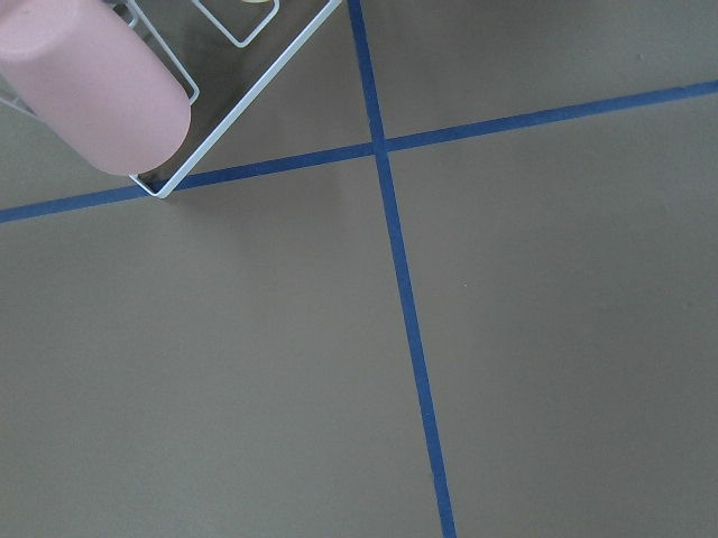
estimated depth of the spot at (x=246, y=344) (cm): 39.8
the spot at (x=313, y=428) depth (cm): 39.7
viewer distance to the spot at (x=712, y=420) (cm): 39.3
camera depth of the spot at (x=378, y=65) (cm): 39.8
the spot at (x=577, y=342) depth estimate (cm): 39.5
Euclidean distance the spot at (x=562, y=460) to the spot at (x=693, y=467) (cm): 10.0
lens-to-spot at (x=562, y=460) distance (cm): 39.4
